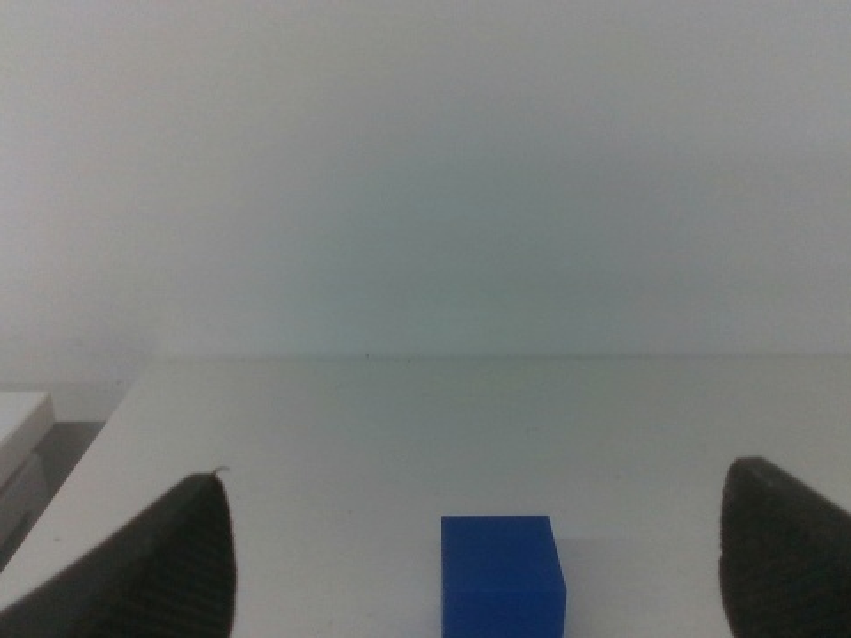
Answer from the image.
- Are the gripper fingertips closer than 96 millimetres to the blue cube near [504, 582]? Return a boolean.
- False
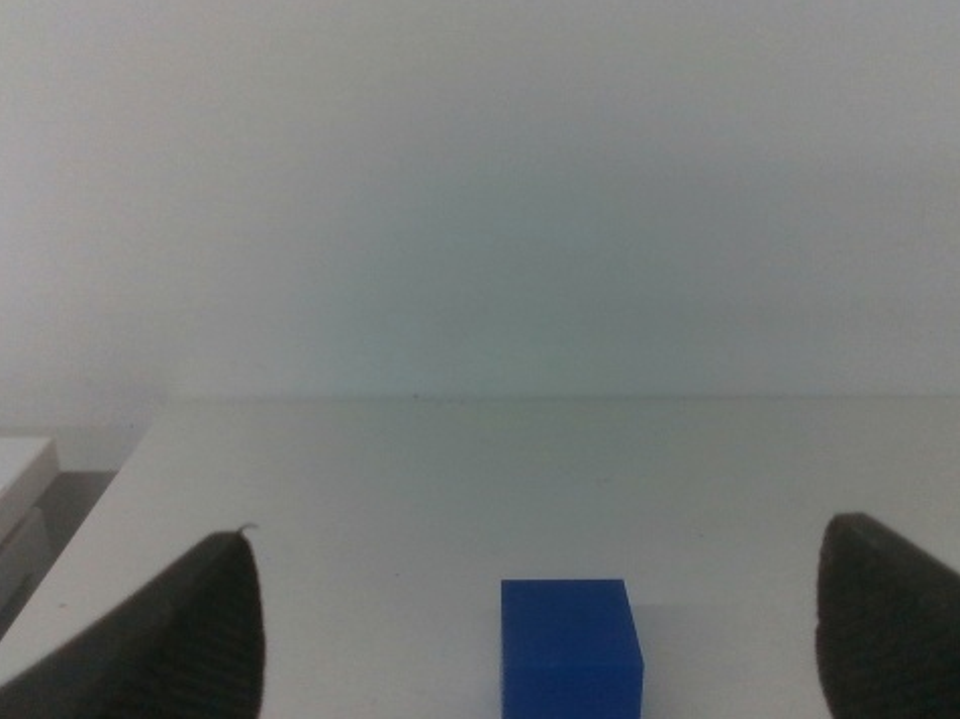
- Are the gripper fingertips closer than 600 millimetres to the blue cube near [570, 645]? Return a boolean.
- True
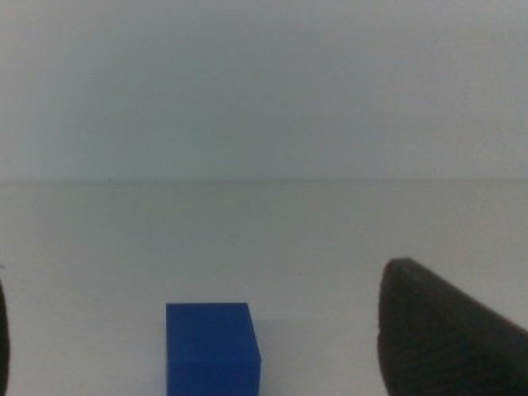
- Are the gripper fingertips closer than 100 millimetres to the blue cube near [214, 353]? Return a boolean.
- False
